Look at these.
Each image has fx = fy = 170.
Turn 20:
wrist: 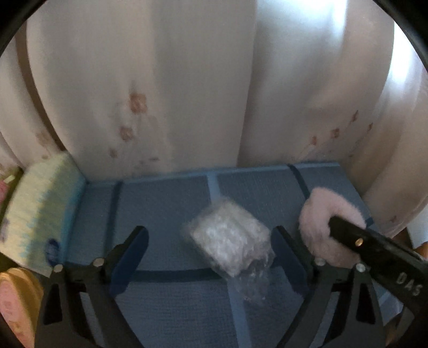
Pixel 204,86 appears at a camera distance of 4 inches.
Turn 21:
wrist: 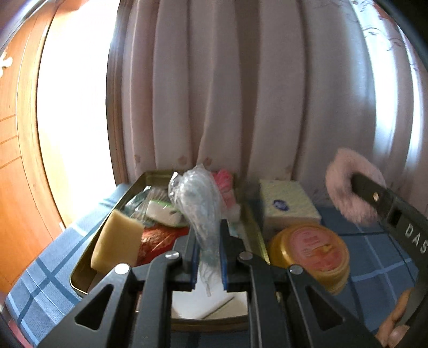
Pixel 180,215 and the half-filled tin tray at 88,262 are 5 inches apart.
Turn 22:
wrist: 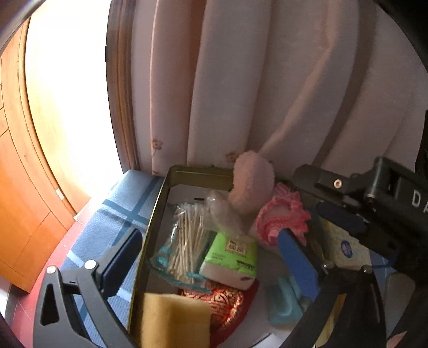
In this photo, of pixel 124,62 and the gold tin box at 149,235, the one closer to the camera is the gold tin box at 149,235.
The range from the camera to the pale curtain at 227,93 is 6 inches.
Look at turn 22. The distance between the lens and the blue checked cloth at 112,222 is 8 inches.
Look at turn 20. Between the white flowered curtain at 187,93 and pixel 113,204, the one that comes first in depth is the white flowered curtain at 187,93.
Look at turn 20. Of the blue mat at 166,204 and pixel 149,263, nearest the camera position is pixel 149,263.
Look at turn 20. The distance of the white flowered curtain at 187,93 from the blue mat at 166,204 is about 4 inches.
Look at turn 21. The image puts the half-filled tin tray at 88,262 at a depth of 5 inches.
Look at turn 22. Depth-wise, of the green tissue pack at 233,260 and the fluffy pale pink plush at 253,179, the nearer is the green tissue pack.
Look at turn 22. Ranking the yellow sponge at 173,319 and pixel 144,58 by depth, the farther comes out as pixel 144,58.
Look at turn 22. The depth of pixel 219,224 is 7 inches.
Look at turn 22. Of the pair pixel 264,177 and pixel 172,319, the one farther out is pixel 264,177.
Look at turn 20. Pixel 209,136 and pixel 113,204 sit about 5 inches from each other.
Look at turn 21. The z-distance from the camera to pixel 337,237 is 6 inches.
